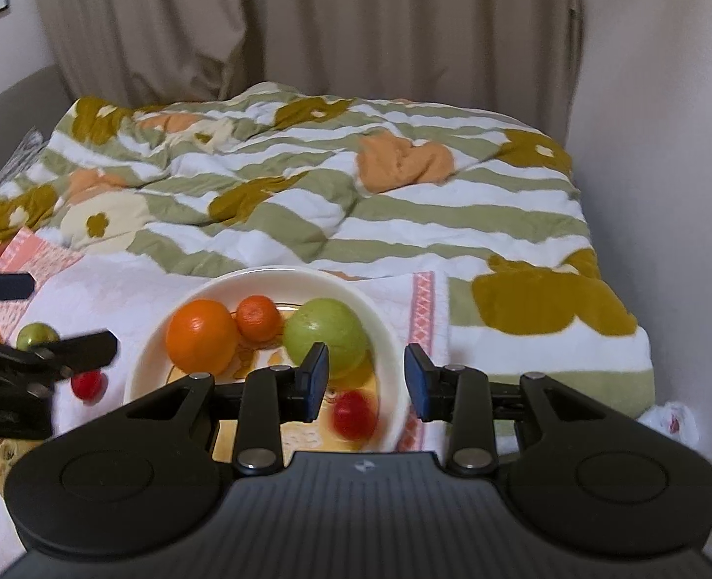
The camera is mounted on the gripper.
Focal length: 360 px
Point to a white cloth. (112,287)
Estimate depth: the plate located at (260,274). No need to be exact. Say it as you would aloud. twenty-nine centimetres
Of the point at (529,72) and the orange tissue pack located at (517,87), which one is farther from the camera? not in view
